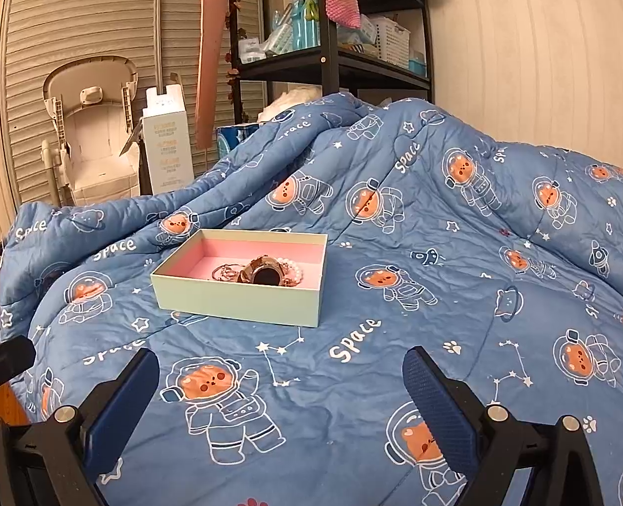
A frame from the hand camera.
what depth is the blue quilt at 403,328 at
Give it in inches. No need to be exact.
Roughly 13 inches from the viewpoint.

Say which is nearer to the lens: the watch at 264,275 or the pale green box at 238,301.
The pale green box is the nearer one.

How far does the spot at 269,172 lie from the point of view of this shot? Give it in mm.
It's roughly 545 millimetres from the lens.

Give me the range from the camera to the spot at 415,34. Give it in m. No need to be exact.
Estimated at 1.16 metres.

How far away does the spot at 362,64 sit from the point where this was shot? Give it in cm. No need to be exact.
About 84 centimetres.

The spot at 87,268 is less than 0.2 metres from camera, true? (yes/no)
no

